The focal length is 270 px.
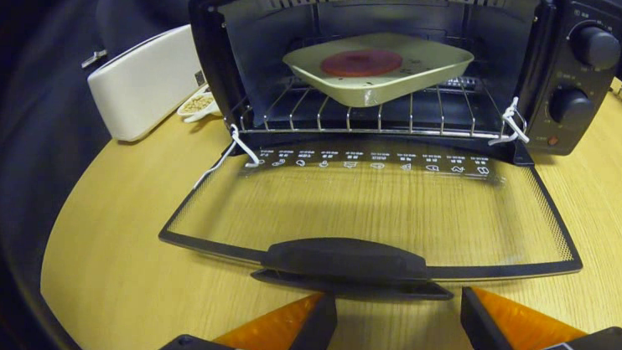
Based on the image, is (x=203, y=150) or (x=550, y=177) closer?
(x=550, y=177)

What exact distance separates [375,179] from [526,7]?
0.656 ft

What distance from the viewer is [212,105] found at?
367 mm

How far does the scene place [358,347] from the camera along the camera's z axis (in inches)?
5.16

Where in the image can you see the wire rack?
(370, 115)

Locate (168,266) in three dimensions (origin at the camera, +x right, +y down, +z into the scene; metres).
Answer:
(-0.135, 0.088, 0.210)

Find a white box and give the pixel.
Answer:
(143, 82)

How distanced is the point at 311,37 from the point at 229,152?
0.205 meters

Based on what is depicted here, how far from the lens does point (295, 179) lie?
0.245 metres

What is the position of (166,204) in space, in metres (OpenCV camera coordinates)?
(-0.161, 0.033, 0.268)

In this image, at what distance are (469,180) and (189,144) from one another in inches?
13.26

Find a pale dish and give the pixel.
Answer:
[378,70]

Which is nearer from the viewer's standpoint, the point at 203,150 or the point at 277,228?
the point at 277,228

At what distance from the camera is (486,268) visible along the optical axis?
0.379 ft

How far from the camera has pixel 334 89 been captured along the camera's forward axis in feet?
0.608

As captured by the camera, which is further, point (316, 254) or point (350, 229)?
point (350, 229)

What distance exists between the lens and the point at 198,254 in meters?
0.212

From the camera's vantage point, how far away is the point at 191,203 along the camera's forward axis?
0.778 feet

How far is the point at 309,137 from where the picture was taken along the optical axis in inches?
10.37

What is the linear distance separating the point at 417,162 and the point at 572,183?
16.0 centimetres
